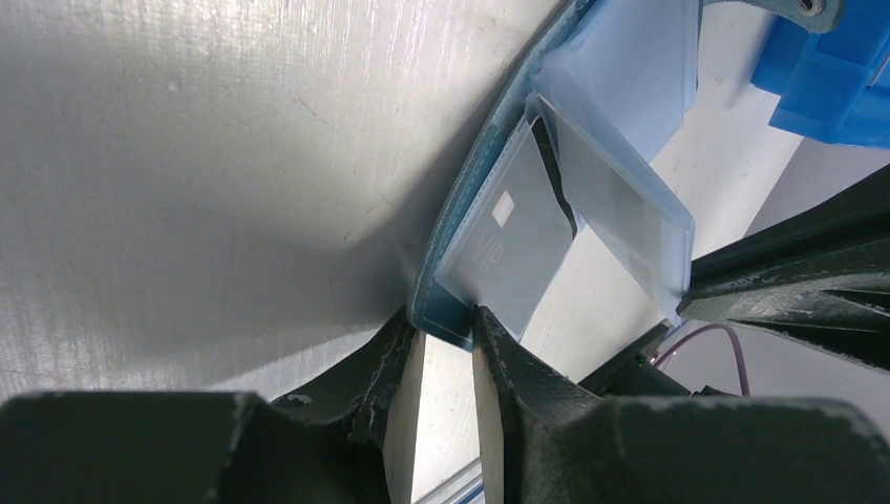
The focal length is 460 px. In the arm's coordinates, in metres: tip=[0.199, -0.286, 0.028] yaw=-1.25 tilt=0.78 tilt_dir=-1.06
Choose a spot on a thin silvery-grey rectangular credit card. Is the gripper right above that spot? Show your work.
Thin silvery-grey rectangular credit card: at (505, 254)
Where the gripper would land: (429, 299)
Error right in the image: about 0.021 m
Error up in the image: about 0.015 m
Image right, in the arm's axes = (cos(yaw), sin(yaw)) = (cos(-1.25), sin(-1.25)) = (0.315, -0.949)
Image up, in the arm's axes = (-sin(yaw), cos(yaw)) = (0.949, 0.315)
Move = error right * image right + error up * image up = 0.021 * (0.315, -0.949) + 0.015 * (0.949, 0.315) = (0.021, -0.015) m
Goal = tip + move = (0.199, -0.286) + (0.021, -0.015) = (0.220, -0.301) m
Distance to move = sqrt(0.021^2 + (-0.015)^2) = 0.026 m
Lined up (within 0.02 m)? 0.026 >= 0.02, so no
